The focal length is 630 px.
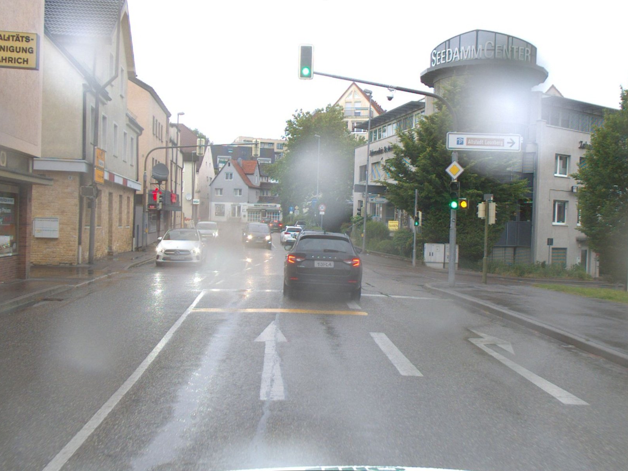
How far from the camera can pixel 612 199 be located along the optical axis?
82.7 ft

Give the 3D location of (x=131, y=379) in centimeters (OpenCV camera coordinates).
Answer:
(-185, 139, 646)

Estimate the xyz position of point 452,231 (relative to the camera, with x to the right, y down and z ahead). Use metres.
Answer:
(8.41, -0.23, 38.39)

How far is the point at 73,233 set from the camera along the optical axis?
2272cm

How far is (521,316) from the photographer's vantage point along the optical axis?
11.9 metres

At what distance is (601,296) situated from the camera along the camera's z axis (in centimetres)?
1581

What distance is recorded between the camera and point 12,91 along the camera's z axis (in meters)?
15.1

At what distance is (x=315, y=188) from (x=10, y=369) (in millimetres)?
63859

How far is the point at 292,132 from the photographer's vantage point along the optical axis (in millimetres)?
69767

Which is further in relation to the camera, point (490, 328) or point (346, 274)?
point (346, 274)

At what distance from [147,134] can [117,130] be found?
39.8 ft

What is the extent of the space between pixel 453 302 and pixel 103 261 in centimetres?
1534

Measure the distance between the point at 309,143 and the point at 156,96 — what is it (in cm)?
2806

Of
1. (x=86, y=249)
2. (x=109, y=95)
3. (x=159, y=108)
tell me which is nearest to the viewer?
(x=86, y=249)

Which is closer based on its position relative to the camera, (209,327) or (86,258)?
(209,327)

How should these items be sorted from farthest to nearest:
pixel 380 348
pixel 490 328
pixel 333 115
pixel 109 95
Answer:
pixel 333 115
pixel 109 95
pixel 490 328
pixel 380 348

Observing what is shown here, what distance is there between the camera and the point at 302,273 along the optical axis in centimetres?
1327

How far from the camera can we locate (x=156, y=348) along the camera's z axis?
8058 mm

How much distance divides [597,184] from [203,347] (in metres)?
21.9

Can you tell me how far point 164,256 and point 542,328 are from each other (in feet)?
56.7

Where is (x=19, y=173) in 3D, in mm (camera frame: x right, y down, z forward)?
(-6867, -1380, 14875)

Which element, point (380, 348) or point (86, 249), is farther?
point (86, 249)

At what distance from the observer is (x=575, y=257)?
46.4 m
